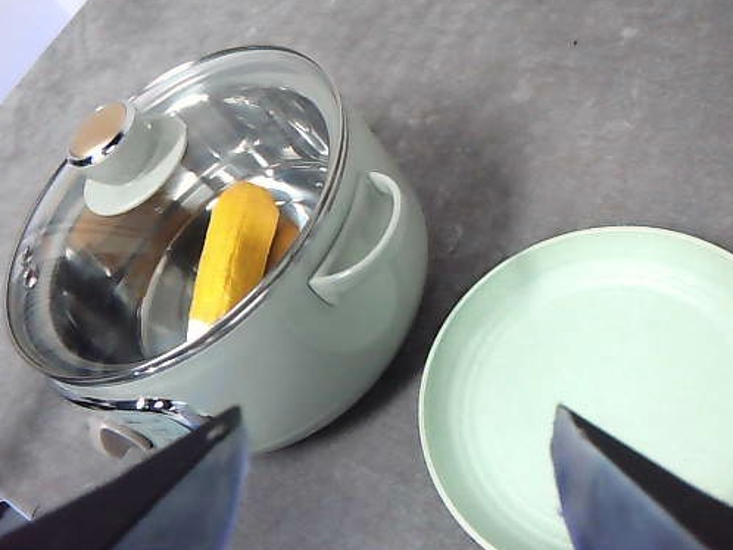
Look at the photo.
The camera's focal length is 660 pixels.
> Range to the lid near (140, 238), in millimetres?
490 mm.
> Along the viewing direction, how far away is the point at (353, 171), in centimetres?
35.8 cm.
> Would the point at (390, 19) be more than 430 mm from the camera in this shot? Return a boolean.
True
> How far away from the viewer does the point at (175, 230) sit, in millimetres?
504 mm.
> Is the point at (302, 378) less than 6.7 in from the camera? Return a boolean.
False
